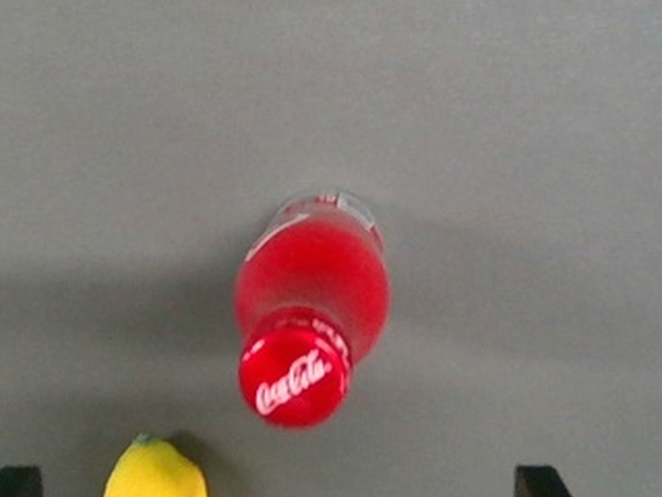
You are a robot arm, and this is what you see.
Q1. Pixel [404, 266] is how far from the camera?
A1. 373 millimetres

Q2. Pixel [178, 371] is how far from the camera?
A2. 383 millimetres

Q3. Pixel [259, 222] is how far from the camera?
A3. 370 millimetres

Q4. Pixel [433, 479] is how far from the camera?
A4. 391 millimetres

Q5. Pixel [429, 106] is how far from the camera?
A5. 360 millimetres

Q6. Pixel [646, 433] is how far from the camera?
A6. 385 millimetres

